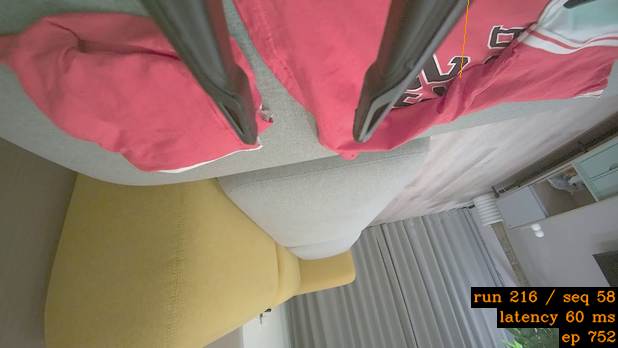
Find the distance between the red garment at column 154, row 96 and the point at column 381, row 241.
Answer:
3677 millimetres
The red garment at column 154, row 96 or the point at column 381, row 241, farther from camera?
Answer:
The point at column 381, row 241 sits farther back.
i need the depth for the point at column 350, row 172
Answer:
Its depth is about 584 millimetres.
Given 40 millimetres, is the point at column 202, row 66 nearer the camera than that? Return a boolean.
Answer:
false
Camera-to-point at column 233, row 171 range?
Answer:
The point at column 233, row 171 sits about 427 millimetres away.
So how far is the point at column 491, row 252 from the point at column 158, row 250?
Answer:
About 4166 millimetres, straight-line.
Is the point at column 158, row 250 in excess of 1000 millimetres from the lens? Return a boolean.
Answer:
false
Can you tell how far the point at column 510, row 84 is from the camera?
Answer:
About 271 millimetres.
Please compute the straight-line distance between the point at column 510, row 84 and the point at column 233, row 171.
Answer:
About 417 millimetres, straight-line.
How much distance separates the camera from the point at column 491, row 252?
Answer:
It's roughly 3259 millimetres from the lens.
